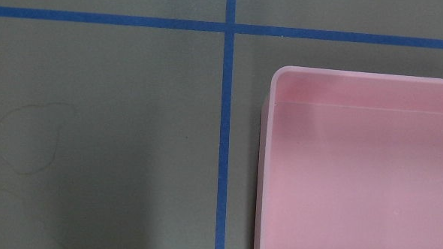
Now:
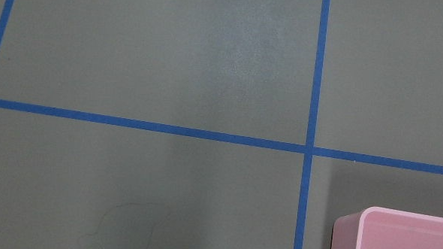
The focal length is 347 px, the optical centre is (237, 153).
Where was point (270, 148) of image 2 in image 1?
[185, 29]
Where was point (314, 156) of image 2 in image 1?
[235, 35]
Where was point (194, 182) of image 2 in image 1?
[100, 75]
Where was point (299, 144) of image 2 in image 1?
[219, 21]
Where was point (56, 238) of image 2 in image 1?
out of view
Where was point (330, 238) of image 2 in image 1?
[259, 123]
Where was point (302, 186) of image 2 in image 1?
[224, 69]
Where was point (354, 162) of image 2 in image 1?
[282, 38]
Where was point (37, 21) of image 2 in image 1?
out of view
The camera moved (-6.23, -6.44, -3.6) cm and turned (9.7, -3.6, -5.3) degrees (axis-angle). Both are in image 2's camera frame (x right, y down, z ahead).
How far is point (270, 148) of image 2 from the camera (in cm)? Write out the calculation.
In image 1: (185, 29)
Lens distortion: small
With the camera's turn undone = (185, 29) rotated by (-9.7, 3.6, 5.3) degrees = (217, 90)
Disparity in y = 90 - 148 = -58 px
Pixels from centre = 90 - 153 = -63 px
Depth = (focal length * move down - pixels from centre * move ahead) / disparity = (347 * (-6.44) - (-63) * (-3.6)) / (-58) = (-2234.68 - 226.8) / (-58) = -2461.48 / (-58) = 42.4 cm
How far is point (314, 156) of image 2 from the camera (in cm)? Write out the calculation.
In image 1: (235, 35)
Lens distortion: small
With the camera's turn undone = (235, 35) rotated by (-9.7, 3.6, 5.3) degrees = (264, 99)
Disparity in y = 99 - 156 = -57 px
Pixels from centre = 99 - 153 = -54 px
Depth = (focal length * move down - pixels from centre * move ahead) / disparity = (347 * (-6.44) - (-54) * (-3.6)) / (-57) = (-2234.68 - 194.4) / (-57) = -2429.08 / (-57) = 42.6 cm
